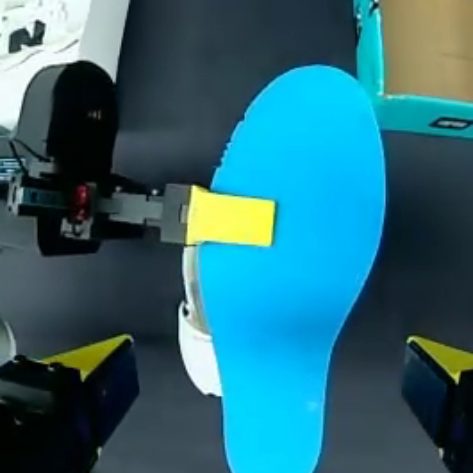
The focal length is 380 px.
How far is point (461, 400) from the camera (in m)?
0.07
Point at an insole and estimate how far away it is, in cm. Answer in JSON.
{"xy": [306, 150], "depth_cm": 18.0}
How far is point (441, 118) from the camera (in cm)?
45.8
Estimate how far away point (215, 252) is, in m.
0.18
